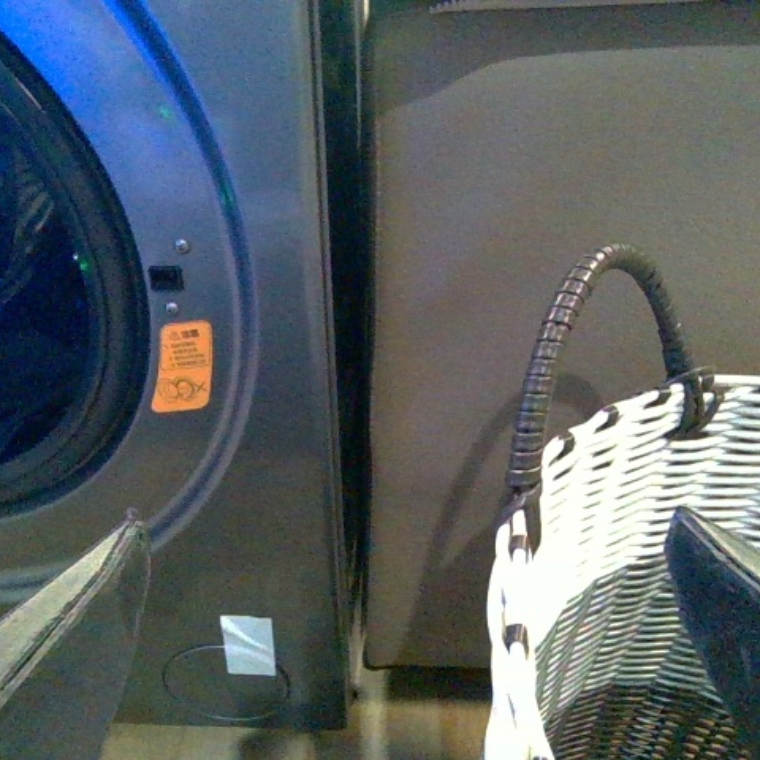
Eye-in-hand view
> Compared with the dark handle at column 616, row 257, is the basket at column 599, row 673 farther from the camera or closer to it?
Farther.
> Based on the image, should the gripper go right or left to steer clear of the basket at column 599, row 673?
Left.
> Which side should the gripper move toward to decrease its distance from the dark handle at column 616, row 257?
Right.
